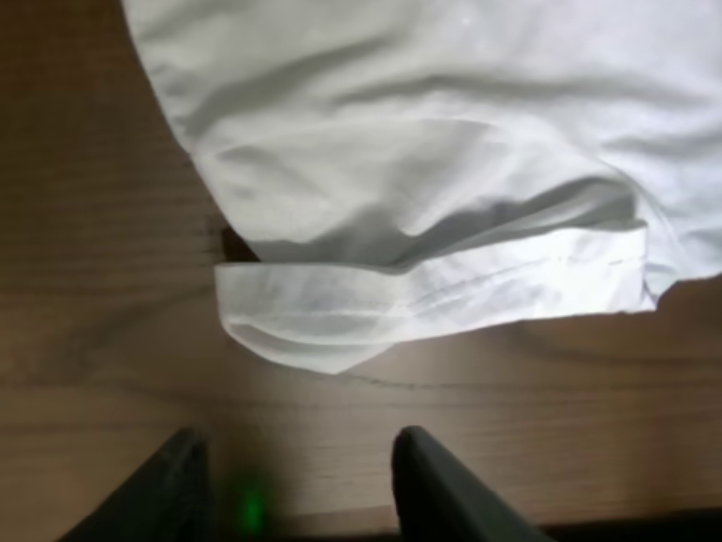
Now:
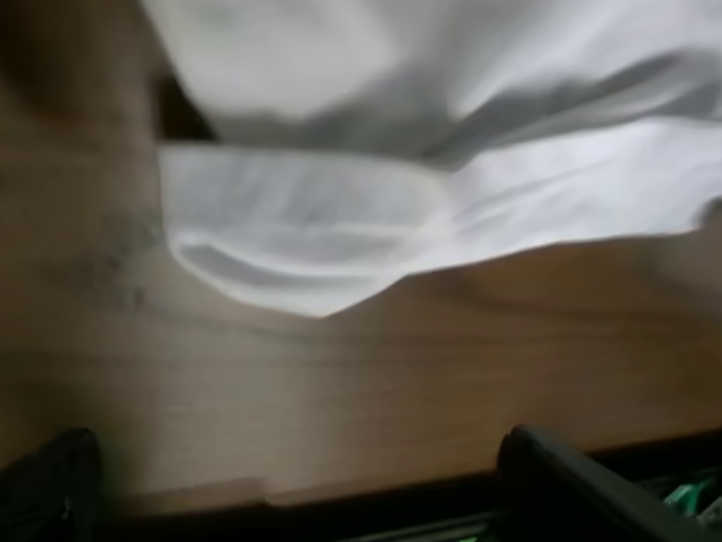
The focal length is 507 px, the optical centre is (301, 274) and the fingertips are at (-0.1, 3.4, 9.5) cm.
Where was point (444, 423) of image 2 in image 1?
[551, 464]
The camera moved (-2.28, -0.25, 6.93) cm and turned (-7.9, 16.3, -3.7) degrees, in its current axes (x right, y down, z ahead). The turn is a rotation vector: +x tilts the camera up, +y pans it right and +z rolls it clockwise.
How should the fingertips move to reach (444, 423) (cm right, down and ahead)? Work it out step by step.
Same point in image 1: (551, 464)
Lens distortion: small
Corrected for the turn = (551, 464) rotated by (7.9, -16.3, 3.7) degrees = (375, 384)
Parallax in x = 375 - 444 = -69 px
Pixels from centre = 375 - 301 = 74 px
Depth = (focal length * move right - pixels from centre * move ahead) / parallax = (507 * (-2.28) - 74 * 6.93) / (-69) = (-1155.96 - 512.82) / (-69) = -1668.78 / (-69) = 24.2 cm
Right of the camera = (x - centre x) * depth / focal length = (444 - 301) * 24.2 / 507 = 6.8 cm
Down from the camera = (y - centre y) * depth / focal length = (423 - 274) * 24.2 / 507 = 7.1 cm
From the fingertips = (right, down, depth) - fingertips = (6.8, 7.1, 24.2) - (-0.1, 3.4, 9.5) = (6.9, 3.7, 14.7) cm
If I closed now, would that point be between the fingertips? no
